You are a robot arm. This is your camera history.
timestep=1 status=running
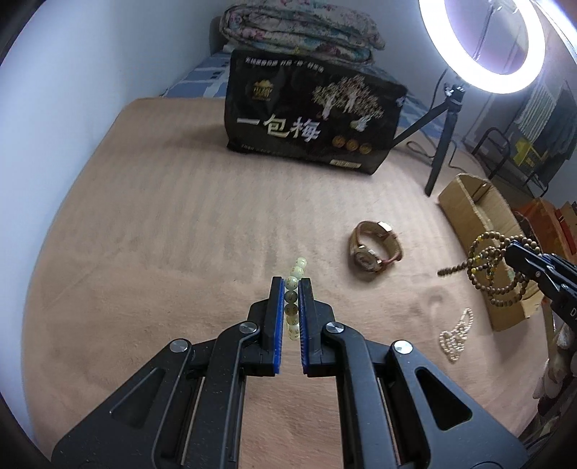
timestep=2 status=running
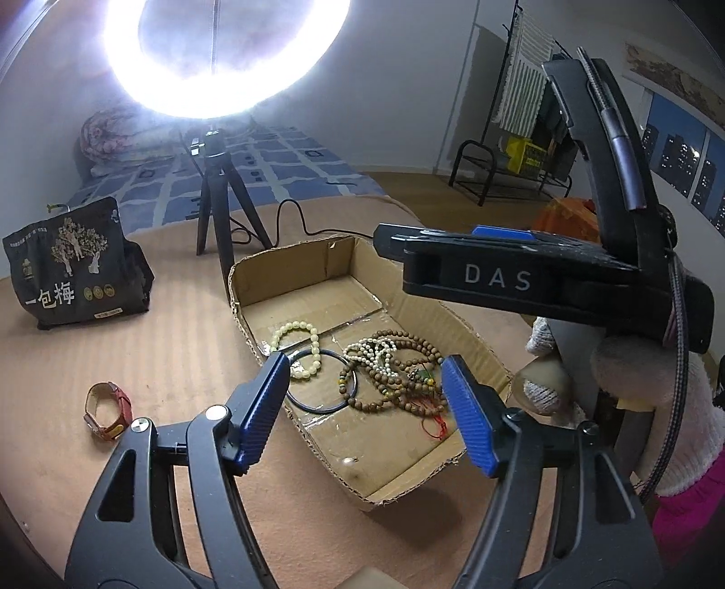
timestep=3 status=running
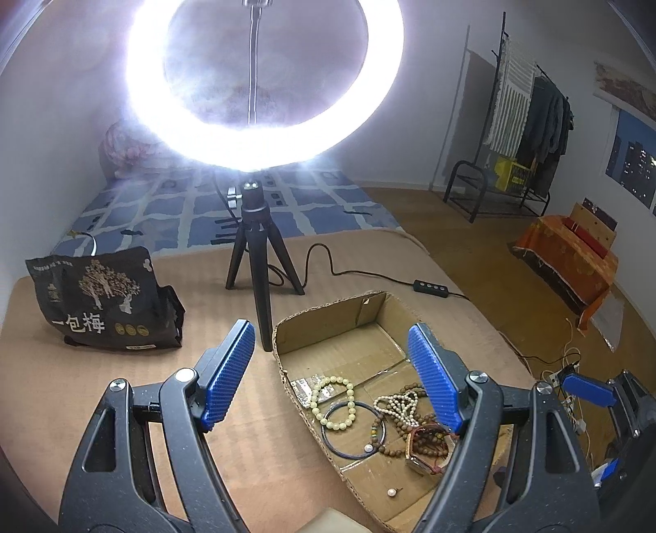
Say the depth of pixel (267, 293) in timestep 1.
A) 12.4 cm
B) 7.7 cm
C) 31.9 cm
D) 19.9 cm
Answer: D
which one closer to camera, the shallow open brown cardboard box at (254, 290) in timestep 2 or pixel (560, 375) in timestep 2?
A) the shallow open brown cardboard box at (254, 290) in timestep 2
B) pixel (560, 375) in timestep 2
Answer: B
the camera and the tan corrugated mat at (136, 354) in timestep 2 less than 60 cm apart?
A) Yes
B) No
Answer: A
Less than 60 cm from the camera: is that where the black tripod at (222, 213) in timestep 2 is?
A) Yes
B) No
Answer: A
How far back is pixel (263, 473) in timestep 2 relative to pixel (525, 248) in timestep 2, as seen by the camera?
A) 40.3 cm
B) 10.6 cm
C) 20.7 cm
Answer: B
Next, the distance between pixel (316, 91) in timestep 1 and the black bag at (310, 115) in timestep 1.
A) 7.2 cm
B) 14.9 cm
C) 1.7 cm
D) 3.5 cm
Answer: D
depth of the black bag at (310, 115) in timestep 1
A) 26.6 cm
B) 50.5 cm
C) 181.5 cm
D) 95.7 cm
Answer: A
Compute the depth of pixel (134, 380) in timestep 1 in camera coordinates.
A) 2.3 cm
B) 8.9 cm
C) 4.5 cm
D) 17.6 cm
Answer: C
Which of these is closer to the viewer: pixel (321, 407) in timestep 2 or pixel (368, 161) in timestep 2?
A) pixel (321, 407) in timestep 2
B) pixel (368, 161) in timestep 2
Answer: A
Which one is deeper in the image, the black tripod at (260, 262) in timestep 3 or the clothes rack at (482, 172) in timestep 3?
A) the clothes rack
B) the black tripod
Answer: A
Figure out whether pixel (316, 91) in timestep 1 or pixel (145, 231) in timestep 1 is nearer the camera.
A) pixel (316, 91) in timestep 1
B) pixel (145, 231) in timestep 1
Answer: B
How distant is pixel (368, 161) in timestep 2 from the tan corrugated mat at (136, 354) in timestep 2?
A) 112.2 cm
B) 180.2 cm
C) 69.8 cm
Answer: B
